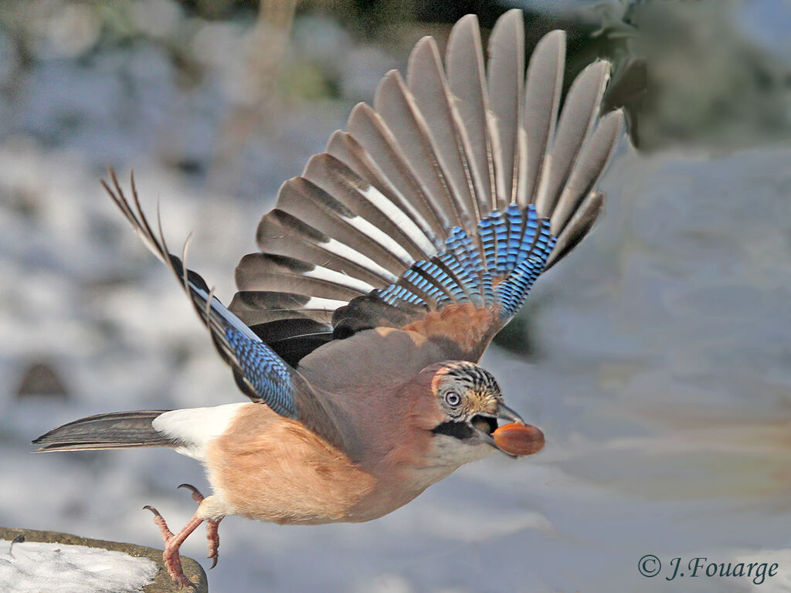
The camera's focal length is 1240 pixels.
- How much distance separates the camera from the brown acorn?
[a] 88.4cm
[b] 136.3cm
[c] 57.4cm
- [c] 57.4cm
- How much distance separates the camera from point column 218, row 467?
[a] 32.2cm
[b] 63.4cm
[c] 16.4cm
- [b] 63.4cm
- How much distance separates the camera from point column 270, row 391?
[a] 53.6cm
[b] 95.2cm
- [a] 53.6cm
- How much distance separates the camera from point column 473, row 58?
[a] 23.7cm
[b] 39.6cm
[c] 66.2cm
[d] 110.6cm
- [c] 66.2cm
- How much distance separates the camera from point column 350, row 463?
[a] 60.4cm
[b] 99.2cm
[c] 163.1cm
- [a] 60.4cm
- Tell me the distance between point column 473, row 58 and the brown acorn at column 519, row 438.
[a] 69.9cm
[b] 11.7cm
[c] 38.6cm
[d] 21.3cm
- [d] 21.3cm
